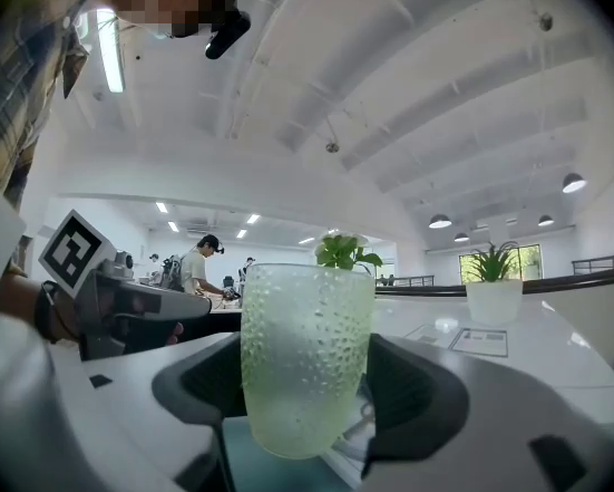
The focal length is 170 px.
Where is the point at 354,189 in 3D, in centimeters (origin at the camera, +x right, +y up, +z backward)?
(119.6, 142.9, -401.5)

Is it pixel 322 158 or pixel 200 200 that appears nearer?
pixel 200 200

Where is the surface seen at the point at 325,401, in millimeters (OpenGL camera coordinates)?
(9, -71, -59)

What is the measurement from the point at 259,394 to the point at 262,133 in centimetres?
339.4

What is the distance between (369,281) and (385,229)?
16.469ft

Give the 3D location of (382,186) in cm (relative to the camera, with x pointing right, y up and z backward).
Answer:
(195.9, 154.4, -402.9)

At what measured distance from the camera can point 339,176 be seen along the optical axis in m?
3.760

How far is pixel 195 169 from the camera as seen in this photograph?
2281mm

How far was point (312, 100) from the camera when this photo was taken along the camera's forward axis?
2049mm

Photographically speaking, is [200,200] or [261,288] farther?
[200,200]

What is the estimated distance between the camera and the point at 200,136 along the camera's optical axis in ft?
7.463

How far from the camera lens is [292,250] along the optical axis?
257.13 inches

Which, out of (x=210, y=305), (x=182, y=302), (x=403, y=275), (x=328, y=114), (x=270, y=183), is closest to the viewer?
(x=182, y=302)

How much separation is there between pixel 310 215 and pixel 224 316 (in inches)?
129.24

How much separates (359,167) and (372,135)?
0.916 m

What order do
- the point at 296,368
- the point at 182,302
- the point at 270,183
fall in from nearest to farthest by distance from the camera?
the point at 296,368 → the point at 182,302 → the point at 270,183

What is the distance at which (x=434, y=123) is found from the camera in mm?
2142

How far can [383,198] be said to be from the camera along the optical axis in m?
4.494

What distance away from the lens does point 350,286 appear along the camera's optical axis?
67mm

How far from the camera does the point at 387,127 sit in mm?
2510

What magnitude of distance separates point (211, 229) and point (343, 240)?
613.4 cm

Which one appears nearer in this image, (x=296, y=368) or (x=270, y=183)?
(x=296, y=368)

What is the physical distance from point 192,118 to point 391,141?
11.530 ft
